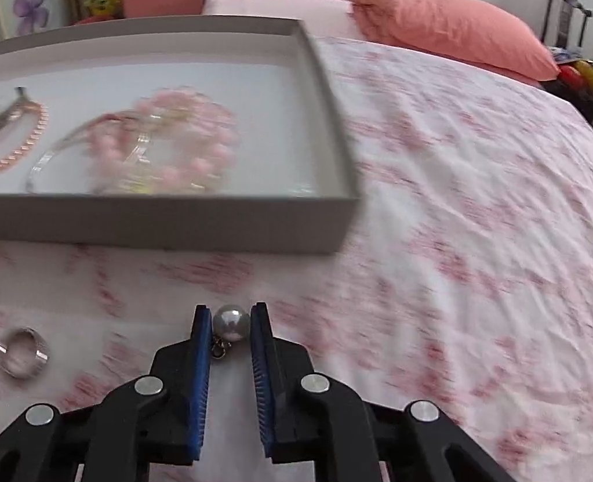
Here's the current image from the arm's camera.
How long would a straight line from the round grey pearl earring seen at <230, 321> to the spot at pixel <317, 452> be in inches? Return JSON.
Answer:
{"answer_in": 2.4}
Please determine how far apart the spot at pixel <465, 371> and the spot at pixel <55, 12> are. Report lengths in inches. Return JSON.
Answer:
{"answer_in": 87.5}
Calculate the distance from the spot at pixel <87, 78> to the spot at pixel <222, 42>. Report lengths in inches. Return JSON.
Answer:
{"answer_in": 4.4}
What distance is the round grey pearl earring seen at <230, 321> from the camera at in inches? Return JSON.
Answer:
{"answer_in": 4.7}
